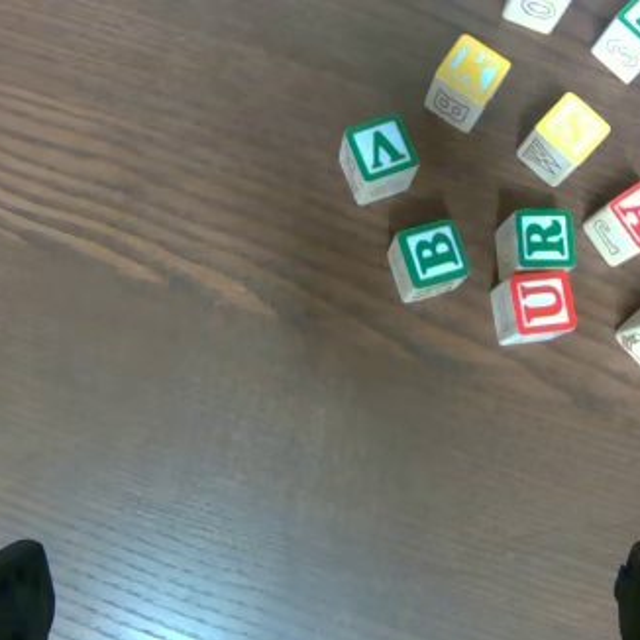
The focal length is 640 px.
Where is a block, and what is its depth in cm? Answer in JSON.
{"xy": [568, 136], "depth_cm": 32.4}
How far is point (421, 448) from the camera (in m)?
0.325
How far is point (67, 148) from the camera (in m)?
0.335
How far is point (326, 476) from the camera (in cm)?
32.0
